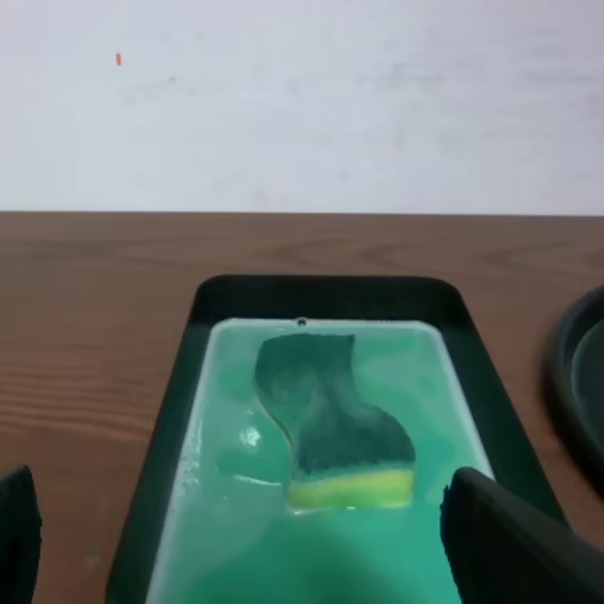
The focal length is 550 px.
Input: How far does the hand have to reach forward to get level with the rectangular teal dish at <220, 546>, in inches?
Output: It's 4.5in.
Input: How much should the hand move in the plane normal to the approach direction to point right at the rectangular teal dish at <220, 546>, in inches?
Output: Move 0.4in left and 5.9in down.
